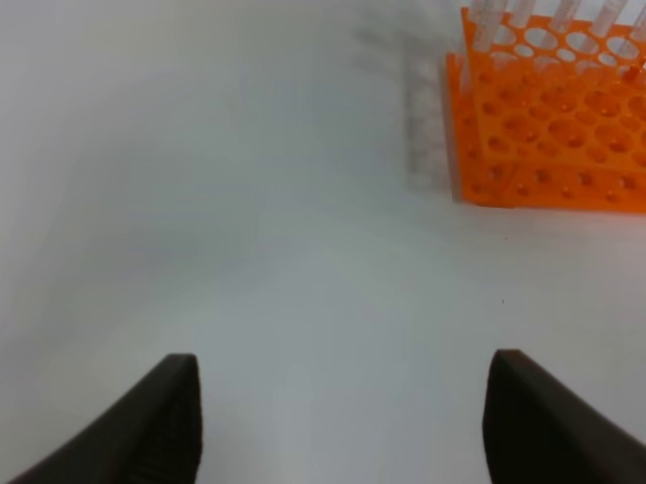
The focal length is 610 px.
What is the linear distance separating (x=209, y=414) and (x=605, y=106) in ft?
1.317

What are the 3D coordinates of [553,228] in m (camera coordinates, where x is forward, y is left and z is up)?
(0.489, -0.178, 0.013)

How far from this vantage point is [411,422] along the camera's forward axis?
1.251 feet

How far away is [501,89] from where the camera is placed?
500 millimetres

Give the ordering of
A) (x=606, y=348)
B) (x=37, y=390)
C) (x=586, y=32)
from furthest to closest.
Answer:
1. (x=586, y=32)
2. (x=606, y=348)
3. (x=37, y=390)

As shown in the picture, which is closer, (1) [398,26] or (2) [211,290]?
(2) [211,290]

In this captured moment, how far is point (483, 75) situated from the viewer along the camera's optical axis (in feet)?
1.654

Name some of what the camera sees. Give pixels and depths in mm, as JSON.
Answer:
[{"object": "rack", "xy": [550, 132], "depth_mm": 483}]

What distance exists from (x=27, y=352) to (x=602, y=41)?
0.512 metres

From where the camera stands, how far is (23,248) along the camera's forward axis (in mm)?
407

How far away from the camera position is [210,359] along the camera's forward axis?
383 millimetres

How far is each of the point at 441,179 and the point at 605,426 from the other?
1.364 feet

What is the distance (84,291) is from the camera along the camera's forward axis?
0.396 metres

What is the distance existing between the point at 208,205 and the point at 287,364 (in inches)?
5.36

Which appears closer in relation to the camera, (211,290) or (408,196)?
(211,290)

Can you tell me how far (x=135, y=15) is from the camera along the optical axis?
557 mm

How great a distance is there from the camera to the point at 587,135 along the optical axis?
48.6cm

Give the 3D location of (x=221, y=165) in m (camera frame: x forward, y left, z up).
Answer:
(0.473, 0.083, 0.061)
